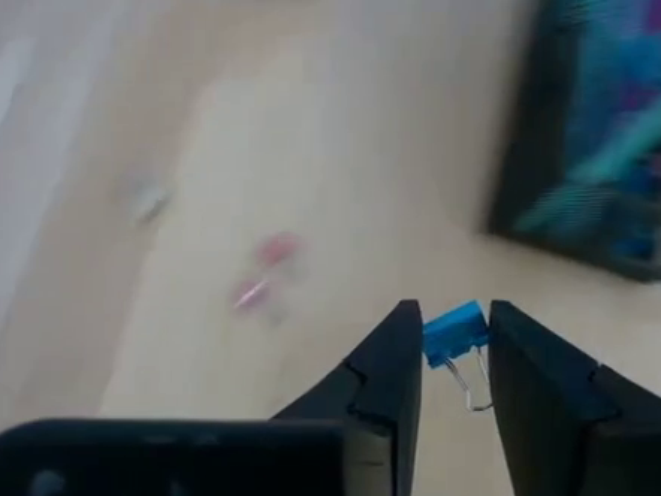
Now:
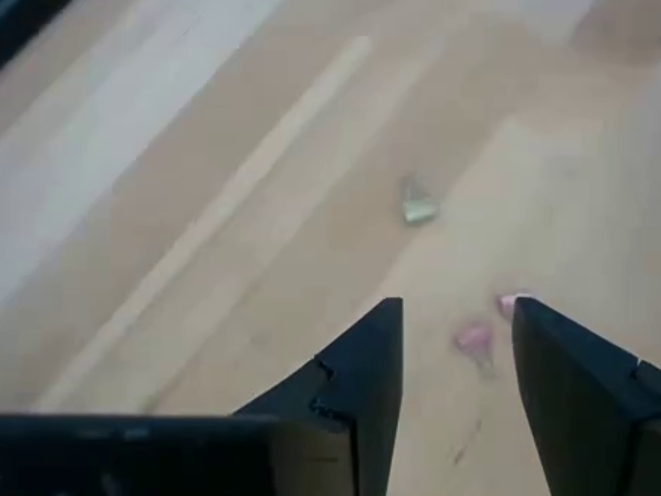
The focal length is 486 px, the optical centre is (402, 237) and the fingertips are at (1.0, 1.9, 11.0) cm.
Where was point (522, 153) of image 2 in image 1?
[232, 111]
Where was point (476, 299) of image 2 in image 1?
[239, 260]
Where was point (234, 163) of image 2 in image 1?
out of view
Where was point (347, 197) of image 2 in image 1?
[67, 216]
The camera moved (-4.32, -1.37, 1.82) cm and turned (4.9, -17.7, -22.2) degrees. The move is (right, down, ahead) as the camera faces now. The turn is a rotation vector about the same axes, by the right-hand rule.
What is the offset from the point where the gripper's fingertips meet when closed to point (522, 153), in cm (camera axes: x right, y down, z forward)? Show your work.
Same point in image 1: (232, 111)
Lens distortion: small
Without the rotation = (232, 111) rotated by (-4.9, 17.7, 22.2) degrees = (435, 135)
Disparity in x = 435 - 522 = -87 px
Pixels from centre = 435 - 402 = 33 px
Depth = (focal length * move right - pixels from centre * move ahead) / disparity = (486 * (-4.32) - 33 * 1.82) / (-87) = (-2099.52 - 60.06) / (-87) = -2159.58 / (-87) = 24.8 cm
Right of the camera = (x - centre x) * depth / focal length = (522 - 402) * 24.8 / 486 = 6.1 cm
Down from the camera = (y - centre y) * depth / focal length = (153 - 237) * 24.8 / 486 = -4.3 cm
Offset = (right, down, depth) - fingertips = (6.1, -4.3, 24.8) - (1.0, 1.9, 11.0) = (5.1, -6.2, 13.8) cm
Would closing now pinch that exact spot? no
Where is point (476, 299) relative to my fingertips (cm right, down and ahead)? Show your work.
Same point in image 1: (239, 260)
Lens distortion: small
Without the rotation = (239, 260) rotated by (-4.9, 17.7, 22.2) degrees = (387, 267)
Disparity in x = 387 - 476 = -89 px
Pixels from centre = 387 - 402 = -15 px
Depth = (focal length * move right - pixels from centre * move ahead) / disparity = (486 * (-4.32) - (-15) * 1.82) / (-89) = (-2099.52 - (-27.3)) / (-89) = -2072.22 / (-89) = 23.3 cm
Right of the camera = (x - centre x) * depth / focal length = (476 - 402) * 23.3 / 486 = 3.5 cm
Down from the camera = (y - centre y) * depth / focal length = (299 - 237) * 23.3 / 486 = 3.0 cm
Offset = (right, down, depth) - fingertips = (3.5, 3.0, 23.3) - (1.0, 1.9, 11.0) = (2.5, 1.1, 12.3) cm
Would closing now pinch that exact spot? no
